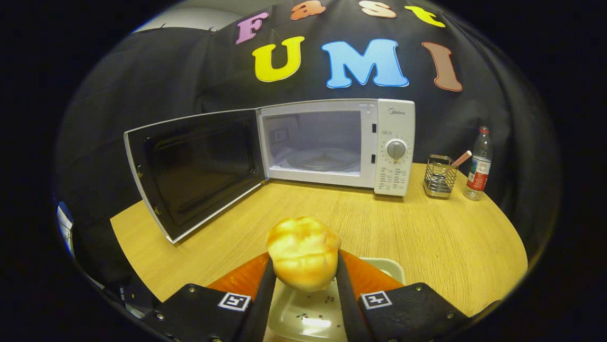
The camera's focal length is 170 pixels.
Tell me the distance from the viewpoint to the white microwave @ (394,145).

323 mm

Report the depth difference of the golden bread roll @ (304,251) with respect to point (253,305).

55 mm

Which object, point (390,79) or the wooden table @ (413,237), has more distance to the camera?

point (390,79)

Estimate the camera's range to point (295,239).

121 mm

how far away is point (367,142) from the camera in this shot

367 mm

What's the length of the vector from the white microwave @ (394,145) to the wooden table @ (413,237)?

209 mm

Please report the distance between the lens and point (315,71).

665 mm

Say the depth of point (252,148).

469 mm

